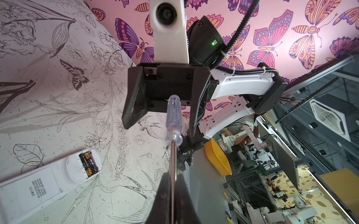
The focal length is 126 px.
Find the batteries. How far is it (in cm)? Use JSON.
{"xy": [88, 164], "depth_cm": 25.6}
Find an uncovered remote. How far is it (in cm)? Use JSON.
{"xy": [39, 188], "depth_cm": 18.7}
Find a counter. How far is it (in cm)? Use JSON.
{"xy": [58, 120], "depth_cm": 26.4}
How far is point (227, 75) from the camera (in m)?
0.321
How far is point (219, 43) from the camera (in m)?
0.216
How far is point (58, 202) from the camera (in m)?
0.207
